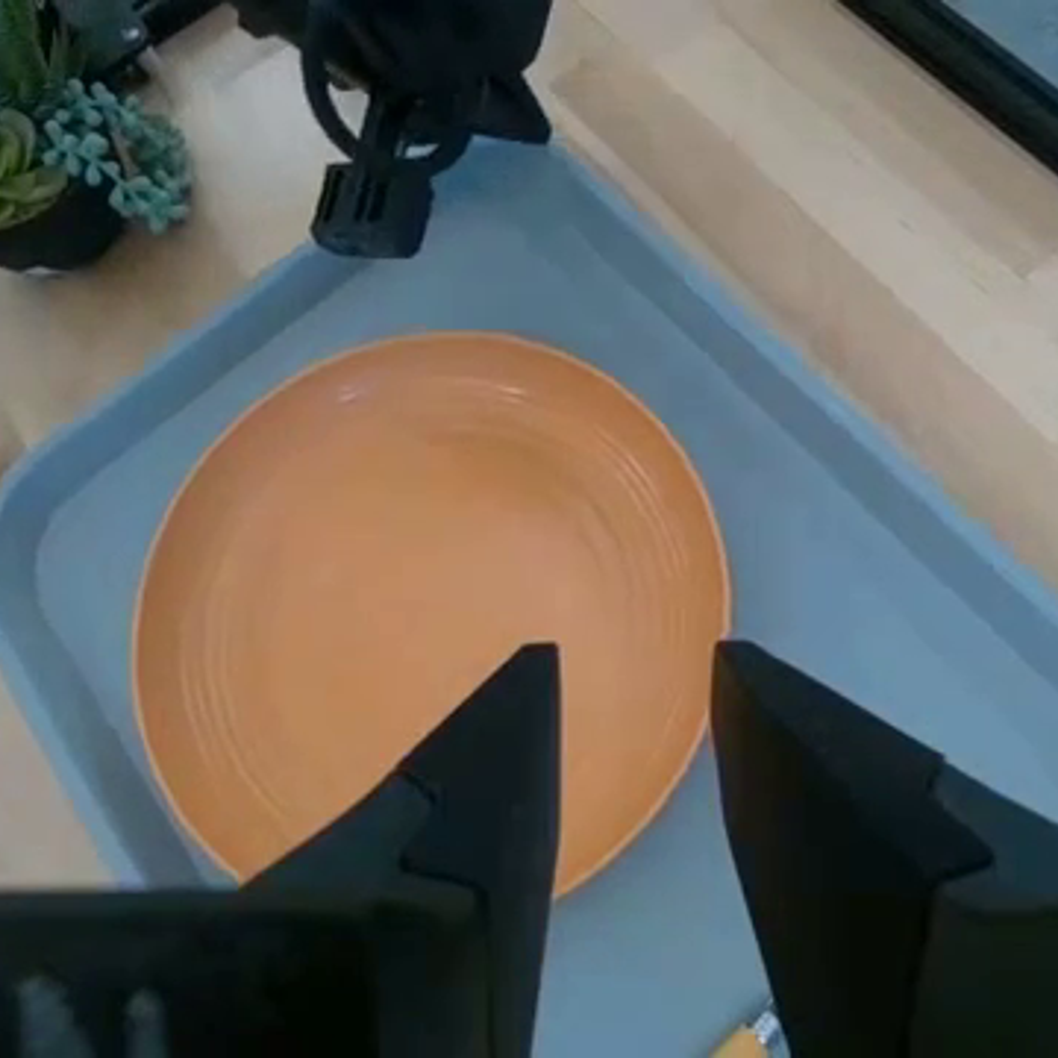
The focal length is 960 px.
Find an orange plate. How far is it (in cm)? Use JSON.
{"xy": [439, 512], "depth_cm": 42.6}
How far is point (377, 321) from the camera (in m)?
0.474
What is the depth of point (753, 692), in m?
0.094
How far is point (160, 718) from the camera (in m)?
0.379
